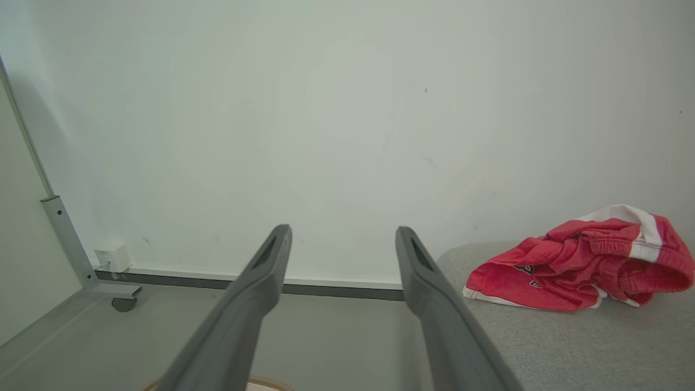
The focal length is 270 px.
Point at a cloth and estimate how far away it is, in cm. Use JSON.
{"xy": [614, 253], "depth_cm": 24.2}
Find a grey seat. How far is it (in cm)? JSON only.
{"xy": [616, 346], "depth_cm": 23.4}
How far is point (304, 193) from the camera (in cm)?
69.7
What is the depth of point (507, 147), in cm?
59.3
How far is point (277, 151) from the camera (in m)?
0.665
